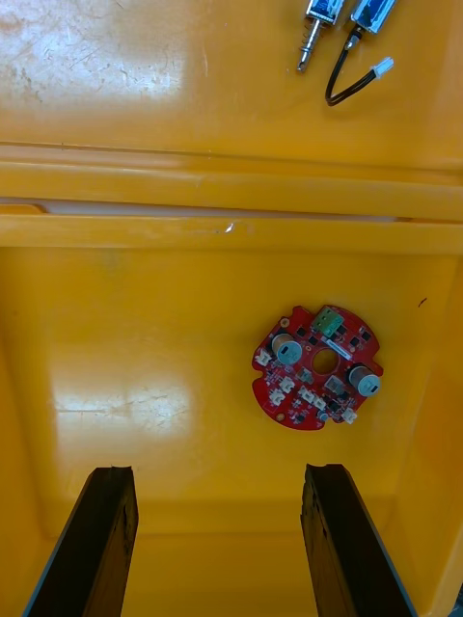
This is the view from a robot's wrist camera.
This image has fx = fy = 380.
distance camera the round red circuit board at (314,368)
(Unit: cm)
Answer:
It's 26.3cm away.
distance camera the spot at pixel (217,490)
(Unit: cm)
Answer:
It's 30.9cm away.
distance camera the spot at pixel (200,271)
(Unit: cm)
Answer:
It's 23.8cm away.
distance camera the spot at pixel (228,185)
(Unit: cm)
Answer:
It's 15.9cm away.
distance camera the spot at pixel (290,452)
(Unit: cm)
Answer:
It's 29.7cm away.
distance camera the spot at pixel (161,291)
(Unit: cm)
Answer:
It's 24.2cm away.
